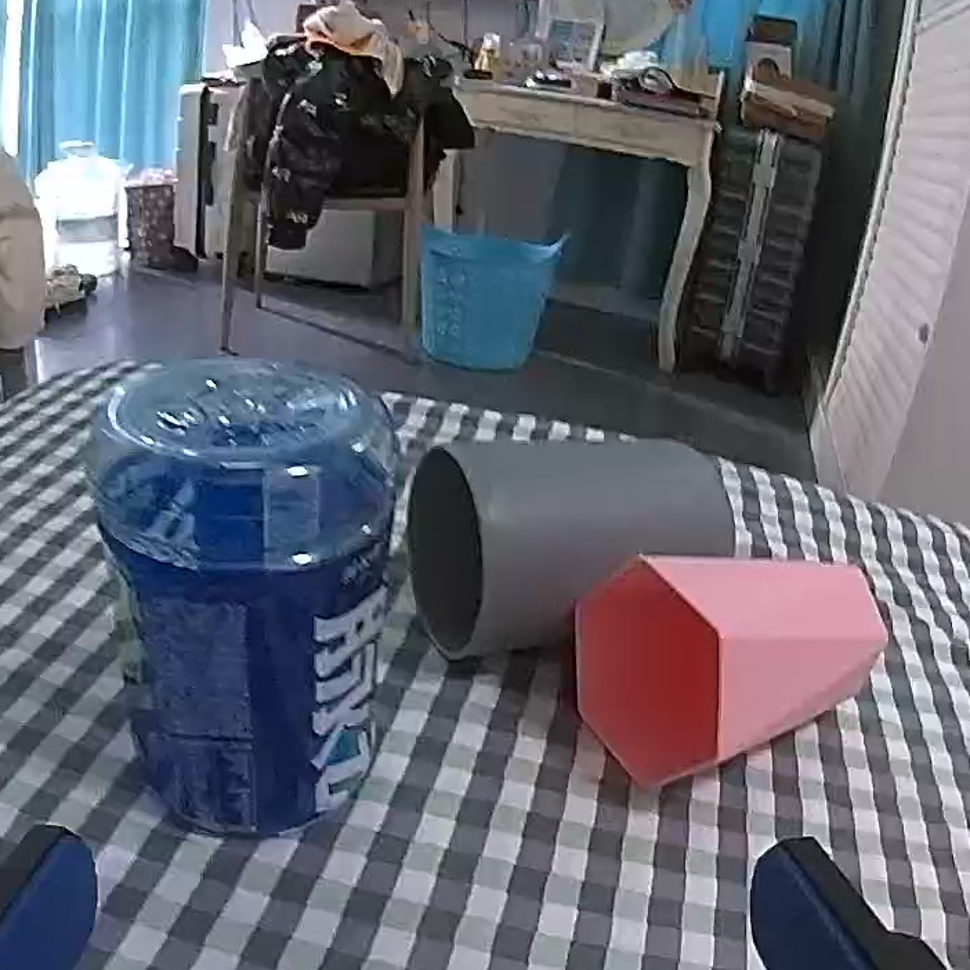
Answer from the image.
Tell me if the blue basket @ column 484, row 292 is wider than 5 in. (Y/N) Y.
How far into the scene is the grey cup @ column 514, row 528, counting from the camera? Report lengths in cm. 25.5 cm.
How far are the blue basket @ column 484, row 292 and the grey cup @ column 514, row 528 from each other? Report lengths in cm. 183.4 cm.
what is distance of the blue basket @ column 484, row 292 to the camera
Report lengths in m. 1.941 m.
